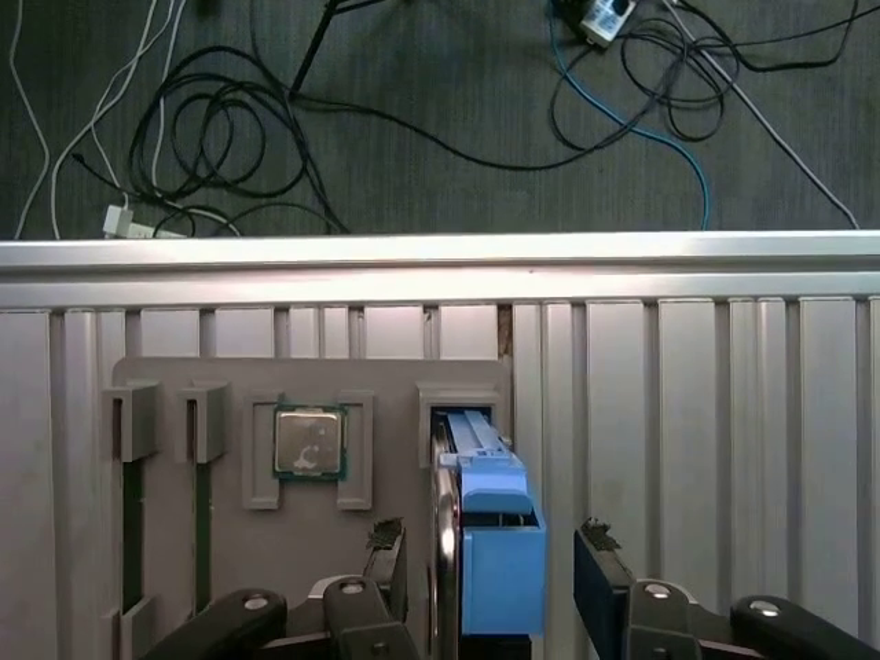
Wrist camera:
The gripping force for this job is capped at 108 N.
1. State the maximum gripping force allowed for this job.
108 N.
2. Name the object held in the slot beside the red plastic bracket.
The bracket is blue, not red.
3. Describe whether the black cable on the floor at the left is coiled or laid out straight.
Loosely coiled.
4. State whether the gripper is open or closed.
Open.
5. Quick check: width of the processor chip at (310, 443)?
about 0.035 m
